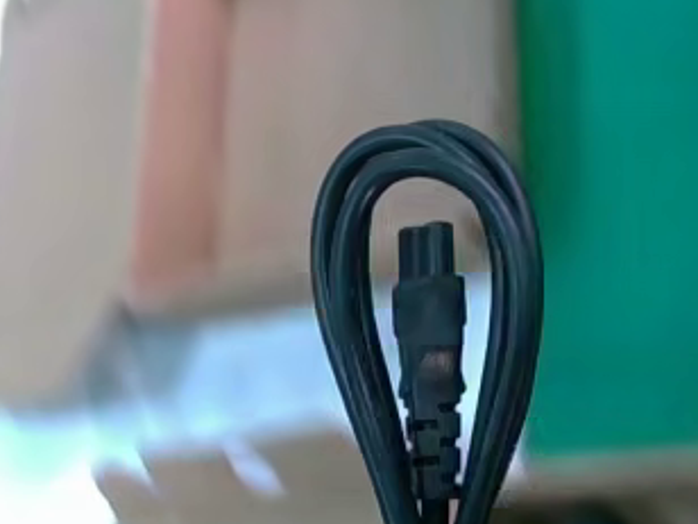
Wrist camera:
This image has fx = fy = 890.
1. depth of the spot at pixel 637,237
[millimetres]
~336 millimetres.
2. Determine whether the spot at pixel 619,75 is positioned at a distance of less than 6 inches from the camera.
No.
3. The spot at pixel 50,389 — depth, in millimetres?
~424 millimetres.
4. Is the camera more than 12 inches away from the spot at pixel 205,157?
Yes.
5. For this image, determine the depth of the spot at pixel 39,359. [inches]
~17.5 inches.
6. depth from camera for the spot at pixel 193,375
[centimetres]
~43.4 centimetres.
